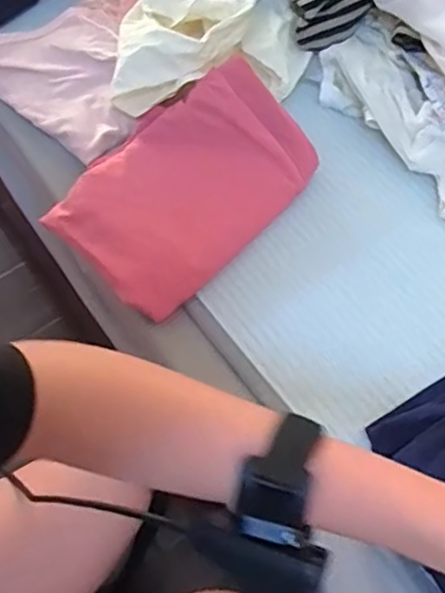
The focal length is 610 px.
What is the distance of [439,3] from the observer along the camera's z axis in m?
0.618

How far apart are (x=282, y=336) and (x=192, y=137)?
217 millimetres

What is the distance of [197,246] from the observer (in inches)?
22.82

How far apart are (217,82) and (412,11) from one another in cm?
24.0

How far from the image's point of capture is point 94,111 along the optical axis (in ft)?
2.126

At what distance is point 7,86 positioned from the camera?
0.680 m

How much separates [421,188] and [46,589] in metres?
0.505

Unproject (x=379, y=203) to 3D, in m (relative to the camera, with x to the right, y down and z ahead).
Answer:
(0.165, -0.099, 0.637)

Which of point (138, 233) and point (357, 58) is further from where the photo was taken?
point (357, 58)

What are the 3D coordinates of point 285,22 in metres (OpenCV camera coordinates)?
(0.075, -0.326, 0.702)

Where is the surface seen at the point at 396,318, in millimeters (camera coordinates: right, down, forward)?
(165, 19, 586)

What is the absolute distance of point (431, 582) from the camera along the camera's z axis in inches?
19.27

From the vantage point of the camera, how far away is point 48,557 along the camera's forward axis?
509 millimetres

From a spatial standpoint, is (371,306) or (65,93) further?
(65,93)

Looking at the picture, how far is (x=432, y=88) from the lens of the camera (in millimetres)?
641

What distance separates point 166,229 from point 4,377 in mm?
289

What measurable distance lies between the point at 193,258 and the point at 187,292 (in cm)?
3.2

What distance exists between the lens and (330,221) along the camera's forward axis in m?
0.630

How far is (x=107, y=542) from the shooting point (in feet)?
1.712

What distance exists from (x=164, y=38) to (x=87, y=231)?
0.697 ft
